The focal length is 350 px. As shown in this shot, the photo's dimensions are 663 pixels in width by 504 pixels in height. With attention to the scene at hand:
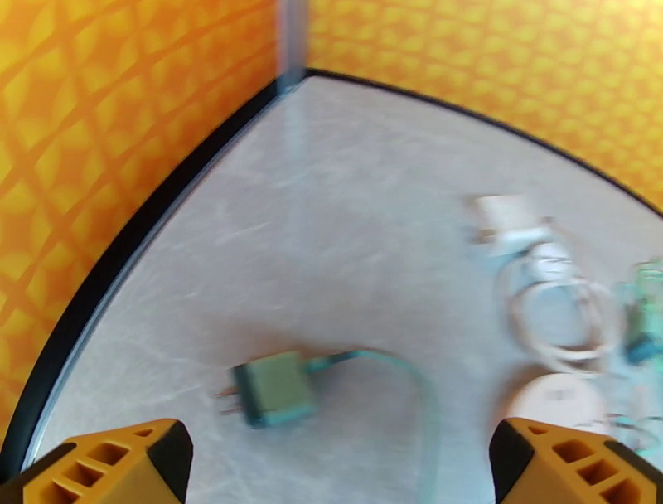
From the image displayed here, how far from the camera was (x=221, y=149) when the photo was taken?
0.432m

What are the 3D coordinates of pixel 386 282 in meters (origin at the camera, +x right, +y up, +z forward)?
(0.042, -0.013, 0.279)

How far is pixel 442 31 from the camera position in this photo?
0.387 meters

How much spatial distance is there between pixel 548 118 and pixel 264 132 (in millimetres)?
415

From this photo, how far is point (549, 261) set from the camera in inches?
11.82

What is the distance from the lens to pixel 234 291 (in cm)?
26.8

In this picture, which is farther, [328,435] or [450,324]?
[450,324]

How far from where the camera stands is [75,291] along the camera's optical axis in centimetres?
26.4

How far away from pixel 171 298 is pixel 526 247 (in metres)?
0.331

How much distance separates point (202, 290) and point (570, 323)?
1.071 feet

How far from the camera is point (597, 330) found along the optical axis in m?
0.258

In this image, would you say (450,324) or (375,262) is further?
(375,262)

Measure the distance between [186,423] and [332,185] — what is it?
0.826ft

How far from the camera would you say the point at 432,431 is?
0.213m

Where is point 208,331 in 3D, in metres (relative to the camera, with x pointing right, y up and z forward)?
(-0.094, -0.050, 0.246)

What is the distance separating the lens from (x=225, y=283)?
27.1cm

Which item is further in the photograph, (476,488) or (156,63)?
(156,63)
